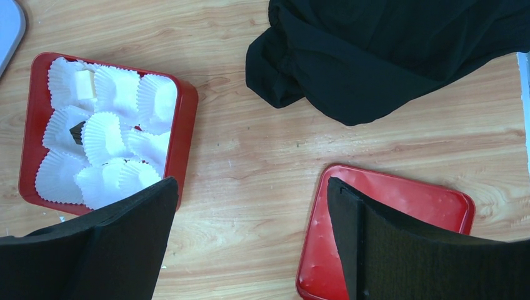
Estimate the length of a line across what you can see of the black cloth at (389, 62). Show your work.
Real size ≈ 26.8 cm
Edges: (246, 62), (485, 62)
Size in the image = 485 - 246 = 239 px
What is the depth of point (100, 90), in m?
0.348
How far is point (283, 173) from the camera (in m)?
0.349
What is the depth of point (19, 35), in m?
0.359
